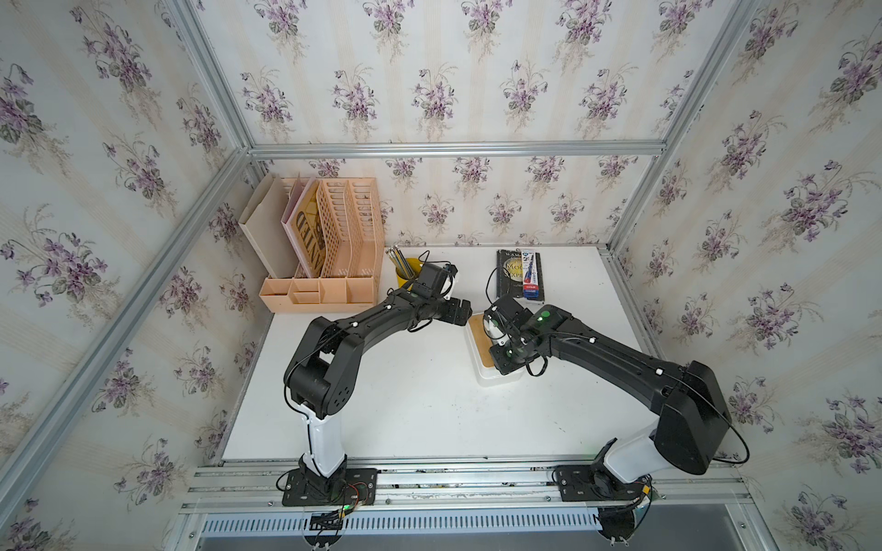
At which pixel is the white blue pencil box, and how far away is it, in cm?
(530, 261), 114.3 cm
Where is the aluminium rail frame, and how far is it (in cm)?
(695, 504), 76.3 cm
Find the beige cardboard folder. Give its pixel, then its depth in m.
(261, 218), 0.873 m
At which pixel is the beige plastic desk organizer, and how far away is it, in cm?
(338, 223), 117.0 cm
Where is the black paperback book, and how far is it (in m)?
(510, 277), 1.122 m
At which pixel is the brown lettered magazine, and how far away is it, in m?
(306, 217), 0.954 m
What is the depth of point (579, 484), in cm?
73.2
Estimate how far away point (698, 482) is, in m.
0.765
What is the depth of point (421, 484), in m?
0.761
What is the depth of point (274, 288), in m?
1.033
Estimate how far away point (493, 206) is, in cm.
116.0
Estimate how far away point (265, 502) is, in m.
0.725
